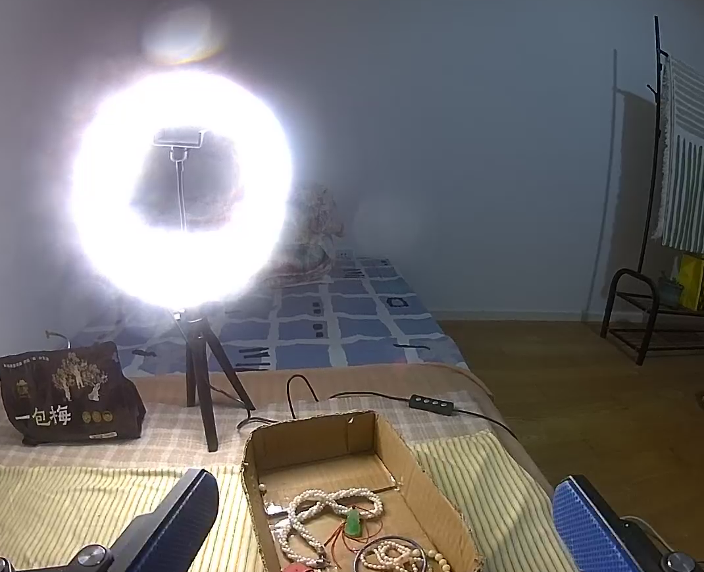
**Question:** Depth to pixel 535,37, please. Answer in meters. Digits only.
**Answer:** 1.571

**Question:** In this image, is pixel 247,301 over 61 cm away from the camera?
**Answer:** yes

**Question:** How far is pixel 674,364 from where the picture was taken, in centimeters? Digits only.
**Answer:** 145.7

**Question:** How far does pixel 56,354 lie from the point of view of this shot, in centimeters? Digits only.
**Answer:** 45.9

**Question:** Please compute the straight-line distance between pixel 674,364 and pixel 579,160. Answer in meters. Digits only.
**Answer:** 1.122

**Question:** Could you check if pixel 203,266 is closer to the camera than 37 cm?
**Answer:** no

